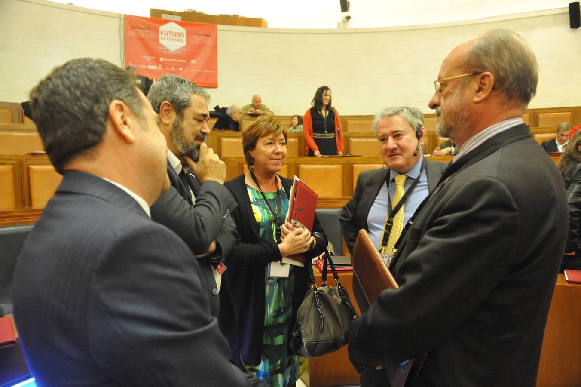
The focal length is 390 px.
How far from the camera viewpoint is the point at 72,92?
0.62 m

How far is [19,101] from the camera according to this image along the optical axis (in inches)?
271

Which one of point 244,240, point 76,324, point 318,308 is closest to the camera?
point 76,324

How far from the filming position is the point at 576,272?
2.12 metres

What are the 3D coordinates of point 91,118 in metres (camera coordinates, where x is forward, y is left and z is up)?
(0.62, 0.31, 0.12)

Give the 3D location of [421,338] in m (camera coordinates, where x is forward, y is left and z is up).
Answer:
(0.90, -0.30, -0.33)

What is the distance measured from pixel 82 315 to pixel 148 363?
0.35 feet

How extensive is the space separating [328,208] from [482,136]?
2.11 metres

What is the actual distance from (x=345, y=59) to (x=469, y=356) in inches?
310

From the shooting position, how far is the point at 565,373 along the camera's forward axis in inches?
79.1

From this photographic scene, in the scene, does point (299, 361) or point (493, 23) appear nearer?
point (299, 361)

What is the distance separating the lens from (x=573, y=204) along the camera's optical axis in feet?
7.80

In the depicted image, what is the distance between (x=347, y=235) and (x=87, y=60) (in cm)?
161

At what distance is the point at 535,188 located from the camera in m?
0.85

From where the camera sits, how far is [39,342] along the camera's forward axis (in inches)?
21.5

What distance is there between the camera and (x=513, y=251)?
2.72 feet

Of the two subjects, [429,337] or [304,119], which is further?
[304,119]

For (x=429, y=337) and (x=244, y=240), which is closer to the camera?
(x=429, y=337)

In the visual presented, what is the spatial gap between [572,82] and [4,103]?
9815 mm

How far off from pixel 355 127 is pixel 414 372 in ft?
21.8

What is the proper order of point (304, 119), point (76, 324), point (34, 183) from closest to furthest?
point (76, 324) < point (34, 183) < point (304, 119)

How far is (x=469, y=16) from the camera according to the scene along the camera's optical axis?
7805 mm

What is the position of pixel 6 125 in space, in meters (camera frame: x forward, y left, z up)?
(4.56, 3.29, 0.79)
